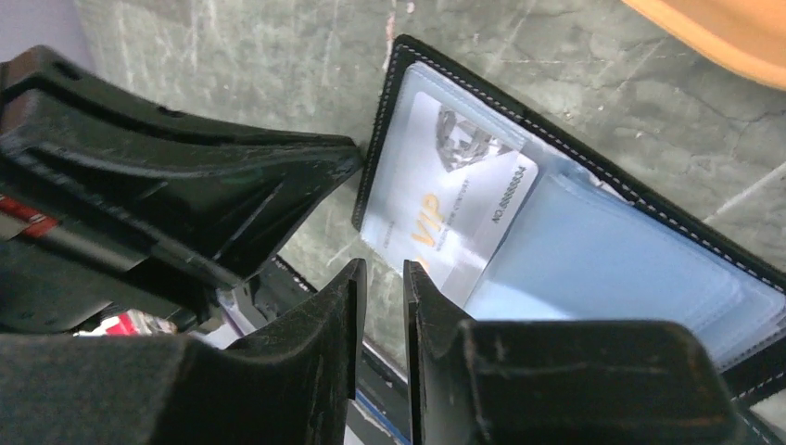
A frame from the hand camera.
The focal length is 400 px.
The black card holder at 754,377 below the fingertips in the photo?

Yes.

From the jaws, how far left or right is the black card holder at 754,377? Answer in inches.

Should be 4.2 inches right.

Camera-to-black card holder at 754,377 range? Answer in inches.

It's 4.4 inches away.

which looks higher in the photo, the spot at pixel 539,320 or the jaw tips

The jaw tips are higher in the photo.

